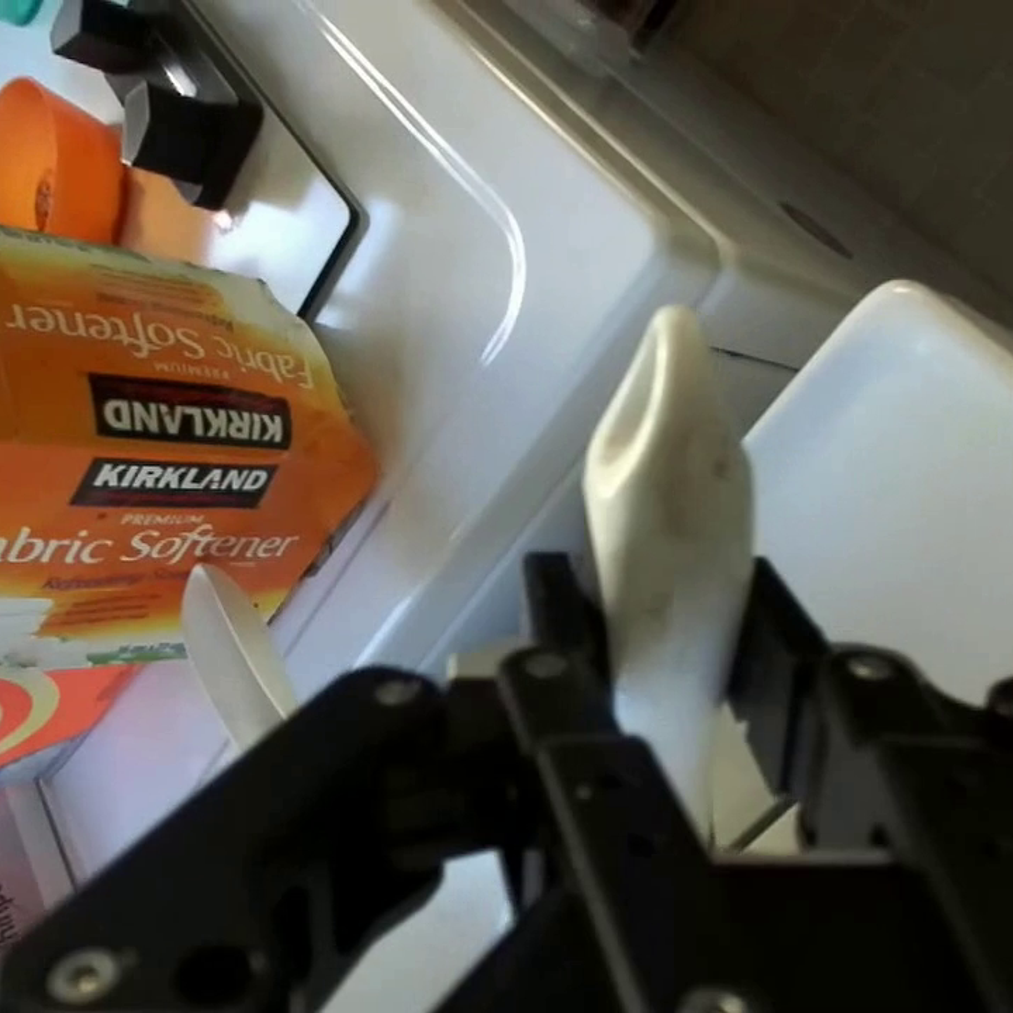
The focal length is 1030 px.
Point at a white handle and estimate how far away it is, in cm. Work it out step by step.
Location: (666, 536)
Edge pixels: (594, 569), (752, 569)
Span in the image = 752 − 594 = 158 px
Physical span ≈ 2.3 cm
Depth = focal length × physical span ÷ span in the image = 1030 × 2.3 ÷ 158 = 15.0 cm
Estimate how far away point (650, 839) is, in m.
0.090
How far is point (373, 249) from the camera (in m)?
0.453
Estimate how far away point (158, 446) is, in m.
0.355
